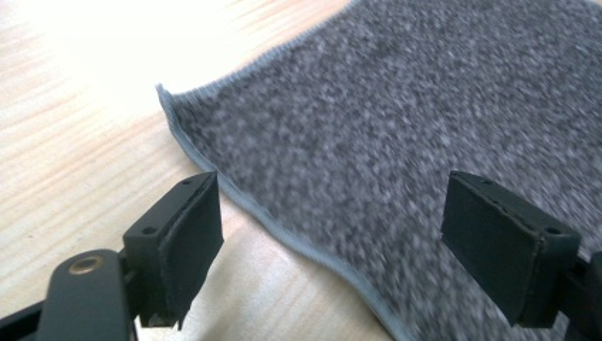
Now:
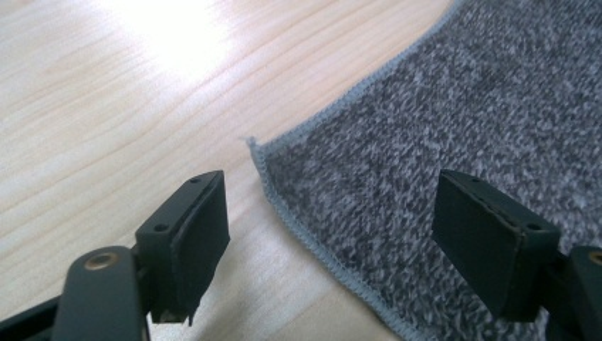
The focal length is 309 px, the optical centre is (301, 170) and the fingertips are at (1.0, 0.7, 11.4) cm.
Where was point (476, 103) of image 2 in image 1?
[371, 67]
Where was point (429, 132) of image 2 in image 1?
[327, 89]
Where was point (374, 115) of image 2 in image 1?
[280, 76]
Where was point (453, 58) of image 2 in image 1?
[353, 31]
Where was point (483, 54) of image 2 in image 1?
[381, 29]
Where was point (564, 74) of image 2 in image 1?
[448, 46]
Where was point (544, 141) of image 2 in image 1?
[424, 96]
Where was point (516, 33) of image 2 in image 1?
[411, 13]
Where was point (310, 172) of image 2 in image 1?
[219, 119]
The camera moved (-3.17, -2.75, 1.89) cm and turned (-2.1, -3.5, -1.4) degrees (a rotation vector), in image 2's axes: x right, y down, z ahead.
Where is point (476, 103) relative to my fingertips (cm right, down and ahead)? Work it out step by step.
Match in image 1: (371, 67)
Lens distortion: small
Corrected for the turn = (371, 67) rotated by (2.1, 3.5, 1.4) degrees = (395, 54)
Disparity in x = 395 - 476 = -81 px
Pixels from centre = 395 - 301 = 94 px
Depth = (focal length × move right - pixels from centre × move ahead) / disparity = (309 × (-3.17) - 94 × 1.89) / (-81) = (-979.53 - 177.66) / (-81) = -1157.19 / (-81) = 14.3 cm
Right of the camera = (x - centre x) × depth / focal length = (476 - 301) × 14.3 / 309 = 8.1 cm
Down from the camera = (y - centre y) × depth / focal length = (103 - 170) × 14.3 / 309 = -3.1 cm
From the fingertips = (right, down, depth) - fingertips = (8.1, -3.1, 14.3) - (1.0, 0.7, 11.4) = (7.1, -3.8, 2.9) cm
Is that point where the fingertips would close? no
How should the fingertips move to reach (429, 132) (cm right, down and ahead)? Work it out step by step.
Match in image 1: (327, 89)
Lens distortion: small
Corrected for the turn = (327, 89) rotated by (2.1, 3.5, 1.4) degrees = (349, 77)
Disparity in x = 349 - 429 = -80 px
Pixels from centre = 349 - 301 = 48 px
Depth = (focal length × move right - pixels from centre × move ahead) / disparity = (309 × (-3.17) - 48 × 1.89) / (-80) = (-979.53 - 90.72) / (-80) = -1070.25 / (-80) = 13.4 cm
Right of the camera = (x - centre x) × depth / focal length = (429 - 301) × 13.4 / 309 = 5.6 cm
Down from the camera = (y - centre y) × depth / focal length = (132 - 170) × 13.4 / 309 = -1.6 cm
From the fingertips = (right, down, depth) - fingertips = (5.6, -1.6, 13.4) - (1.0, 0.7, 11.4) = (4.6, -2.3, 2.0) cm
Is that point where the fingertips would close? no
